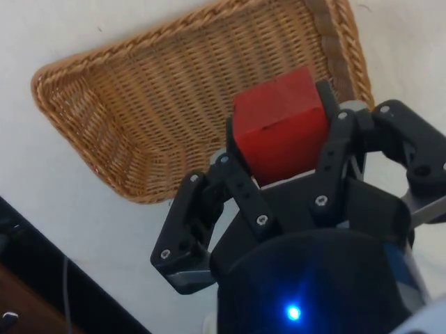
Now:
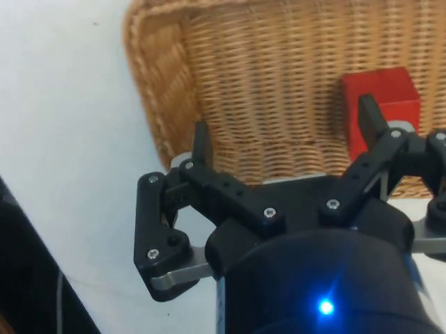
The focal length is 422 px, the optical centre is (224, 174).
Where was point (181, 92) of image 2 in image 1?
[102, 125]
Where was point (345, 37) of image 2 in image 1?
[205, 59]
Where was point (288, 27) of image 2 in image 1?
[162, 62]
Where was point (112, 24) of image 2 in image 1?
hidden
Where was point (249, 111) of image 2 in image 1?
[160, 126]
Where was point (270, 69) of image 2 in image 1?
[161, 94]
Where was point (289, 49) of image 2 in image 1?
[169, 76]
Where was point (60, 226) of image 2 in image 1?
[66, 235]
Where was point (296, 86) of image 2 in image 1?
[186, 101]
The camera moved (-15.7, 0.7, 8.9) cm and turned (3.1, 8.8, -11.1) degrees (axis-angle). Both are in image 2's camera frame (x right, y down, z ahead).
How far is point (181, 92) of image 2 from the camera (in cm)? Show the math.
Match in image 1: (102, 125)
Lens distortion: small
Without the rotation = (102, 125) rotated by (-3.1, -8.8, 11.1) degrees = (40, 116)
Disparity in x = 40 - 181 = -141 px
Pixels from centre = 40 - 224 = -184 px
Depth = (focal length · move right - pixels from centre · move ahead) / disparity = (422 · (-15.7) - (-184) · 8.9) / (-141) = (-6625.4 - (-1637.6)) / (-141) = -4987.8 / (-141) = 35.4 cm
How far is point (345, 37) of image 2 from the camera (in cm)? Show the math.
Match in image 1: (205, 59)
Lens distortion: small
Without the rotation = (205, 59) rotated by (-3.1, -8.8, 11.1) degrees = (161, 74)
Disparity in x = 161 - 345 = -184 px
Pixels from centre = 161 - 224 = -63 px
Depth = (focal length · move right - pixels from centre · move ahead) / disparity = (422 · (-15.7) - (-63) · 8.9) / (-184) = (-6625.4 - (-560.7)) / (-184) = -6064.7 / (-184) = 33.0 cm
